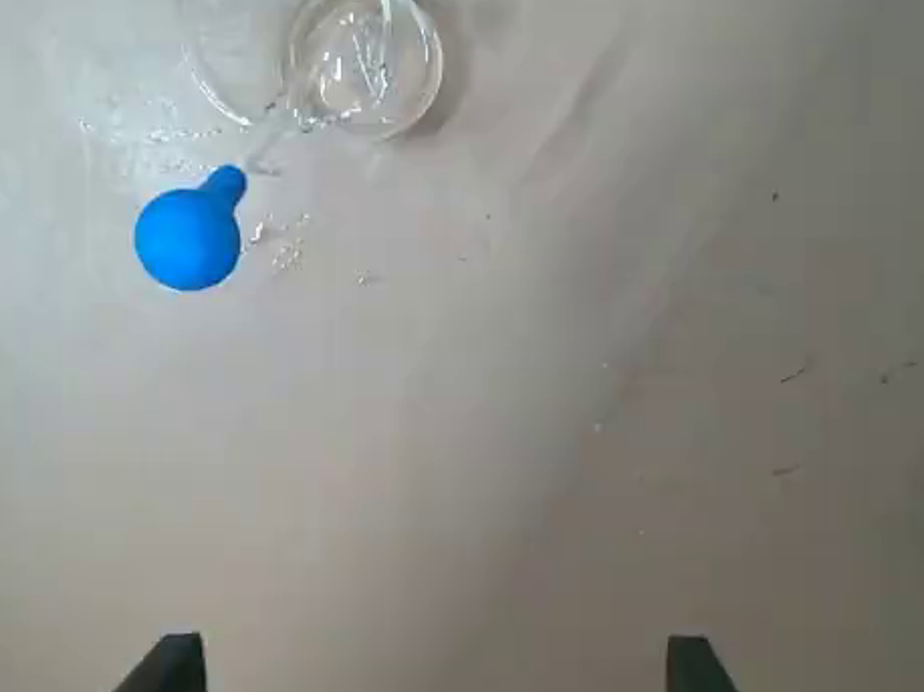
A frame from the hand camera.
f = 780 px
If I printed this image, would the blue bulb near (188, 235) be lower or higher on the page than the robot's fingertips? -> higher
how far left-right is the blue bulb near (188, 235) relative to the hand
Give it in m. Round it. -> left by 0.09 m
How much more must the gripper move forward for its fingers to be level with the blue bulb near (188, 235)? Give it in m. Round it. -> 0.11 m
